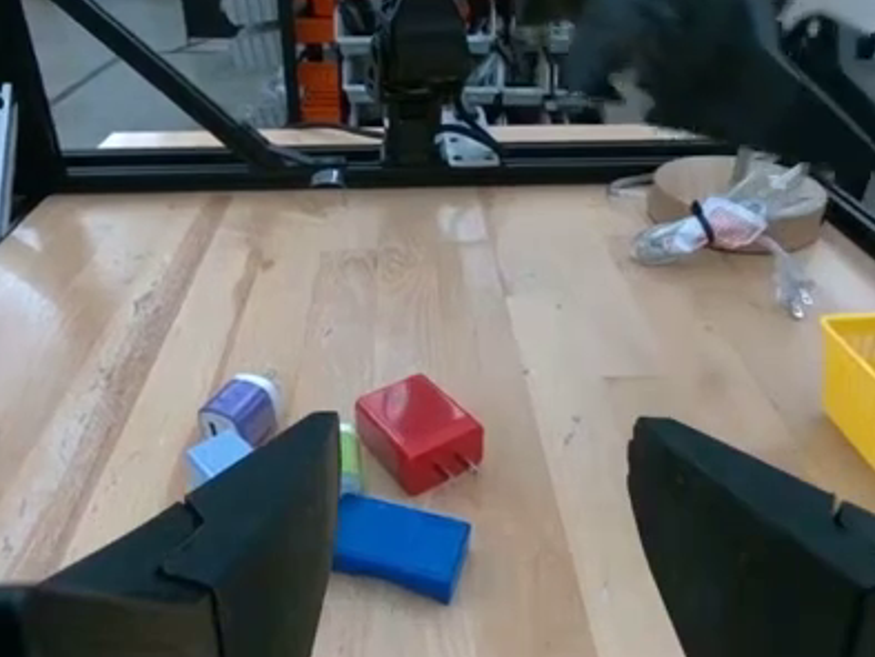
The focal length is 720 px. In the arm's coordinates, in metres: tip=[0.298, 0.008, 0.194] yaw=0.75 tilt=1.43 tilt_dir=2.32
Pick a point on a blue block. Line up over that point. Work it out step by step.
Blue block: at (400, 544)
Spot straight below the gripper: below the image
Offset right in the image ≈ -0.021 m
Offset up in the image ≈ 0.144 m
Image right, in the arm's axes = (cos(yaw), sin(yaw)) = (cos(0.75), sin(0.75)) = (0.732, 0.682)
Image up, in the arm's axes = (-sin(yaw), cos(yaw)) = (-0.682, 0.732)
Move = offset right * image right + offset up * image up = -0.021 * (0.732, 0.682) + 0.144 * (-0.682, 0.732) = (-0.114, 0.091) m
Target = tip + move = (0.298, 0.008) + (-0.114, 0.091) = (0.184, 0.099) m
Distance to move = sqrt((-0.114)^2 + 0.091^2) = 0.146 m
Already lined up (within 0.02 m)? 0.146 >= 0.02, so no
